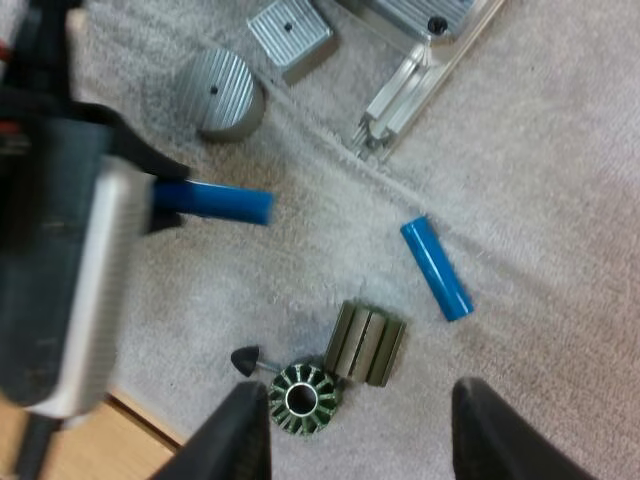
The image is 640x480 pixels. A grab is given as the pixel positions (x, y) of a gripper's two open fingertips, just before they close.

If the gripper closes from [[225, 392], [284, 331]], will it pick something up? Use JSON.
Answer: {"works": true}

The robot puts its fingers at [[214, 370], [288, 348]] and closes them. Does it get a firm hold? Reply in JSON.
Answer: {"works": true}

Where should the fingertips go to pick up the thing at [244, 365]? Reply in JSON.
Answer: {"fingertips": [[221, 374], [280, 344]]}

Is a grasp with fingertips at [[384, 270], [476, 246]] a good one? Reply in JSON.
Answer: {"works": true}

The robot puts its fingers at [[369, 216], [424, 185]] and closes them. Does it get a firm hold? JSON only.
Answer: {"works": false, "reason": "misses"}

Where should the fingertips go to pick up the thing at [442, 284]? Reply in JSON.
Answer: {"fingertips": [[406, 282], [465, 255]]}

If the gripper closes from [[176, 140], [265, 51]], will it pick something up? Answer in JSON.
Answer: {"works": false, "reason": "blocked"}

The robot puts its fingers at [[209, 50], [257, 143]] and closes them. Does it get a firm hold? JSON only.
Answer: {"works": true}

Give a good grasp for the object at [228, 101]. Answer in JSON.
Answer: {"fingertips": [[196, 47], [253, 155]]}

